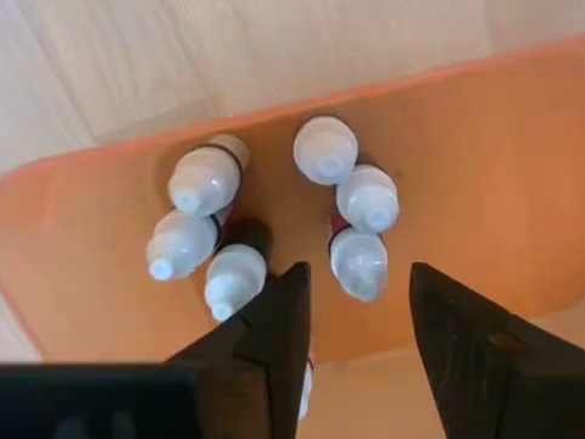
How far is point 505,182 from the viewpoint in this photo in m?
0.142

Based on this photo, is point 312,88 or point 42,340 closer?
point 312,88

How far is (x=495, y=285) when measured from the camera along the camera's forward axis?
0.517 feet

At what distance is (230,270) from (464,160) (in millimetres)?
92

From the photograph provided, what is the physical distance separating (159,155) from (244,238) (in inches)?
1.69

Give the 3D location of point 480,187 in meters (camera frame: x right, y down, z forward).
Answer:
(0.071, -0.012, 0.143)

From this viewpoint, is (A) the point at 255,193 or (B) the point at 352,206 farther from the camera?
(A) the point at 255,193

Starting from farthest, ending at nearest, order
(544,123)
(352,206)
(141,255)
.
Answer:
(141,255) > (544,123) > (352,206)

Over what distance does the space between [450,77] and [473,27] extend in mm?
17

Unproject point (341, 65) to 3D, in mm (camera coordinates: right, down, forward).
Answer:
(17, -51, 130)

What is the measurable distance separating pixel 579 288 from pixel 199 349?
167 mm

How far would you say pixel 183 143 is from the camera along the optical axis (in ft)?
0.465

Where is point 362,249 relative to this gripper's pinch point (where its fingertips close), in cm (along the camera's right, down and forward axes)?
(0.0, -1.0, 0.8)

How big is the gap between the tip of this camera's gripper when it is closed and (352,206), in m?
0.023

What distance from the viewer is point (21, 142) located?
0.472 ft

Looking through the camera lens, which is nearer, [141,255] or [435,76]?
[435,76]

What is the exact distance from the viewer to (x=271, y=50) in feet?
0.426

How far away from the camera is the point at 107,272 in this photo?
161 millimetres

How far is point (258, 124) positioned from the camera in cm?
13.8

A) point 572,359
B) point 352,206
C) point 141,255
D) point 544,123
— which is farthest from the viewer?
point 141,255

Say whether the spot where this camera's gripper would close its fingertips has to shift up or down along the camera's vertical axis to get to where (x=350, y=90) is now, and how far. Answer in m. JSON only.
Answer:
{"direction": "up", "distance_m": 0.063}

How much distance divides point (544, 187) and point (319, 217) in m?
0.087

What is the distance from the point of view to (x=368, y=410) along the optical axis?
0.601 feet

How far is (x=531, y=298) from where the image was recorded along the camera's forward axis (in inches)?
6.27

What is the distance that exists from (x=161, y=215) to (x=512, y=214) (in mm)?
134

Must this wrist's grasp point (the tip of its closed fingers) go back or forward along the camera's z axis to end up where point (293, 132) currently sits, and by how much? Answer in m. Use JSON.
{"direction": "forward", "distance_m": 0.031}

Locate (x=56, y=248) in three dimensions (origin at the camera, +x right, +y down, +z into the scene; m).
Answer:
(-0.089, 0.011, 0.158)
